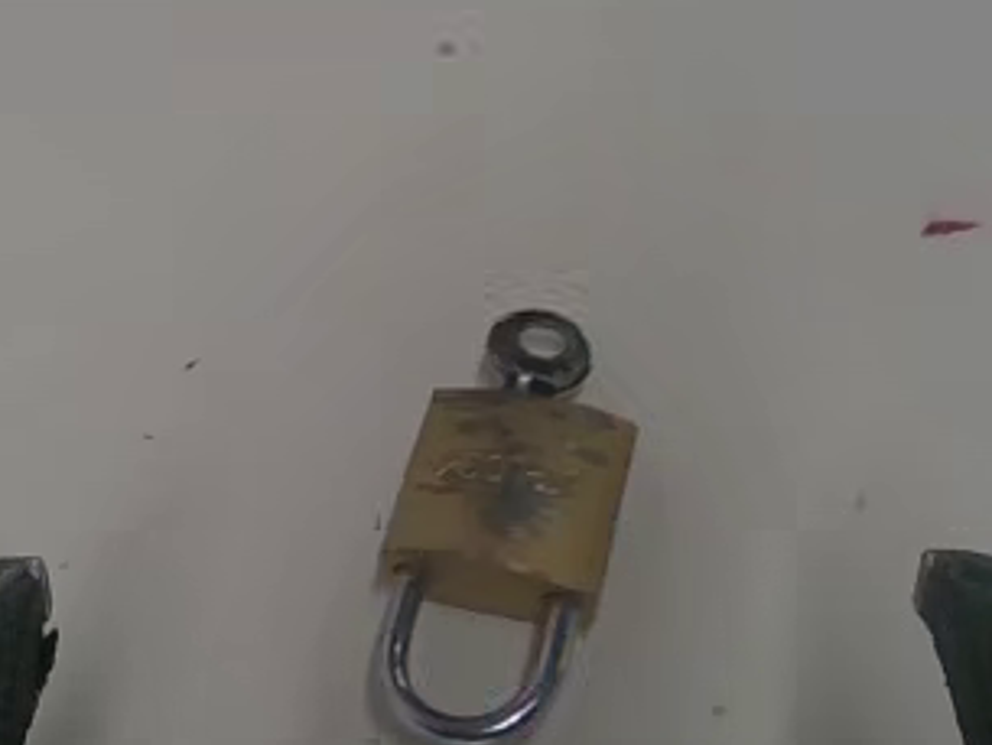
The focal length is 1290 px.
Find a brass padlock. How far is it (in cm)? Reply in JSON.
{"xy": [505, 509], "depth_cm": 13.0}
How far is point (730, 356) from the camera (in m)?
0.148
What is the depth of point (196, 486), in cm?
14.7
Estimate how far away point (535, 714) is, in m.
0.126
